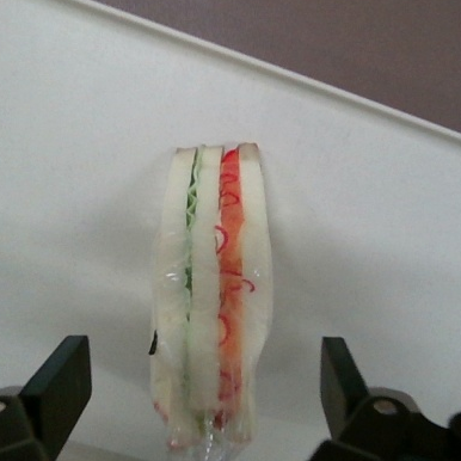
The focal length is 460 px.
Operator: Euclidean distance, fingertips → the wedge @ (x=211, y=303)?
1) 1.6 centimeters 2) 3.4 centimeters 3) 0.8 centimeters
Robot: 2
